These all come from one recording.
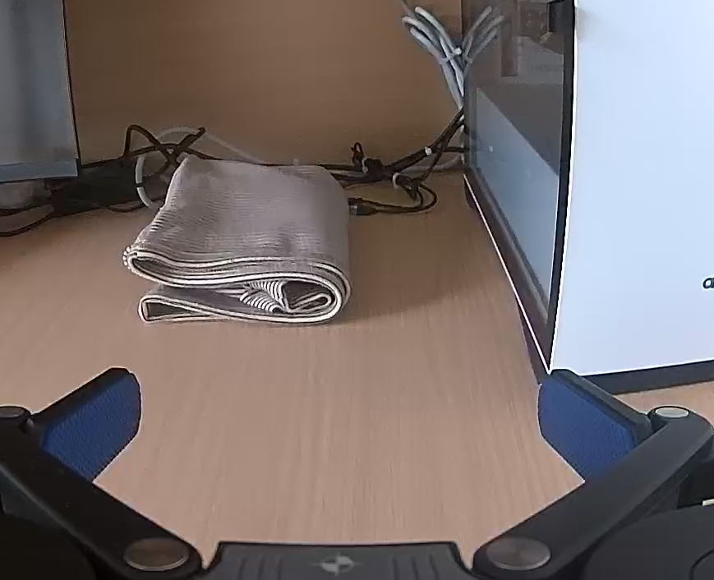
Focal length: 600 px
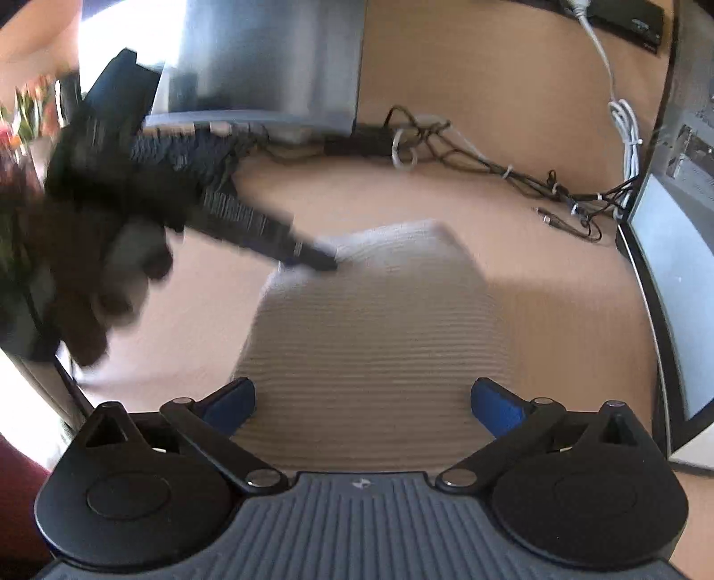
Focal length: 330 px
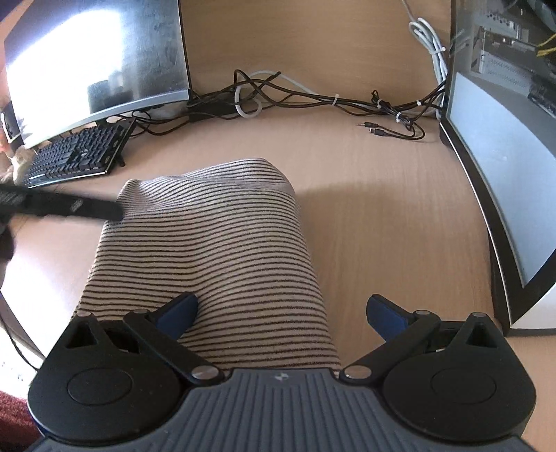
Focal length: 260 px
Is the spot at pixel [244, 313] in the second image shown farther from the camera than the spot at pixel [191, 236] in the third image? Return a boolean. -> True
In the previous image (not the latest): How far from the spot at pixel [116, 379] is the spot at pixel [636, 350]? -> 17.7 inches.
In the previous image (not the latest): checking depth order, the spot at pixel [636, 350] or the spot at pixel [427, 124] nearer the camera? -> The spot at pixel [636, 350].
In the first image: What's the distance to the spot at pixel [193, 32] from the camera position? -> 25.7 inches.
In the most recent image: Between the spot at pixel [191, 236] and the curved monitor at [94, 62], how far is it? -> 17.1 inches.
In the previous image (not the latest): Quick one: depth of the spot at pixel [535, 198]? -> 17.2 inches.
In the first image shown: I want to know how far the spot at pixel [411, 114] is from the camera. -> 27.4 inches.
